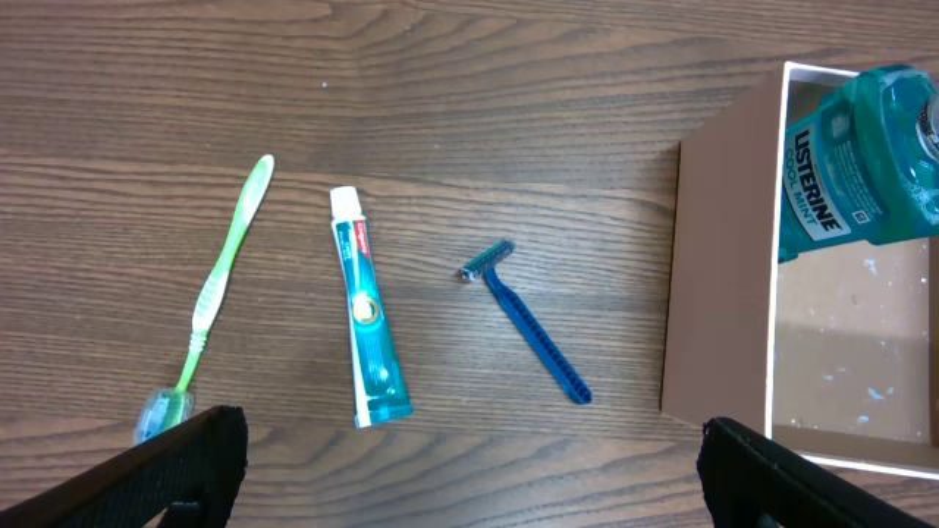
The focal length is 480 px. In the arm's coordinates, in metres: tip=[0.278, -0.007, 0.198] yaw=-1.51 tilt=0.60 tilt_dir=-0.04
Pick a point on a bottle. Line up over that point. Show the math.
Bottle: pixel (861, 147)
Where the gripper would land: (447, 367)
Offset right in the picture ≈ 0.175 m
Offset up in the picture ≈ 0.102 m
Picture right, in the arm's axes = (cos(yaw), sin(yaw)) = (cos(-1.51), sin(-1.51)) = (0.061, -0.998)
Picture up, in the arm's axes = (-sin(yaw), cos(yaw)) = (0.998, 0.061)
Move = offset right × picture right + offset up × picture up = 0.175 × (0.061, -0.998) + 0.102 × (0.998, 0.061) = (0.112, -0.168) m
Target = tip + move = (0.278, -0.007) + (0.112, -0.168) = (0.390, -0.175) m
Length of the move = √(0.112² + (-0.168)²) = 0.202 m
Lined up before the move (within 0.02 m)? 0.202 ≥ 0.02, so no
